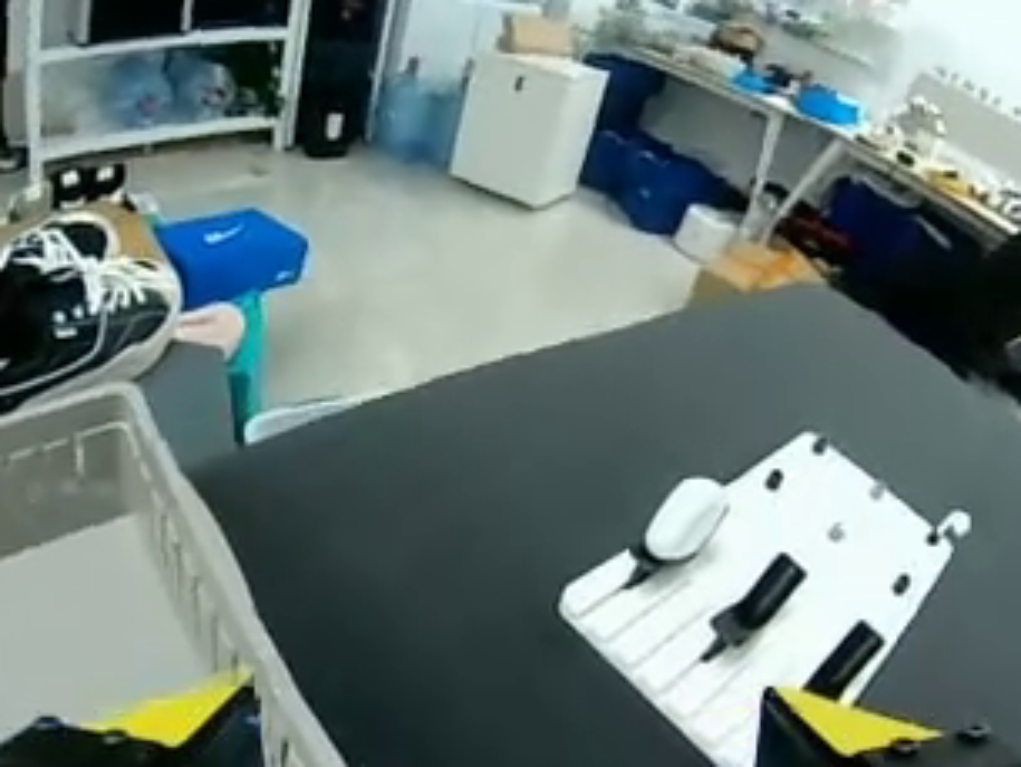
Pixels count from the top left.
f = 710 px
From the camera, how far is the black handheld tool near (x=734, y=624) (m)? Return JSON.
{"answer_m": 0.348}
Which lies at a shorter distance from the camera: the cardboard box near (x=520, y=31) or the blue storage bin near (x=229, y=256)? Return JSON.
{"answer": "blue storage bin"}
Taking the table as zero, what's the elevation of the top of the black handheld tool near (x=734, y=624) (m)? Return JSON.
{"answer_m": 0.044}
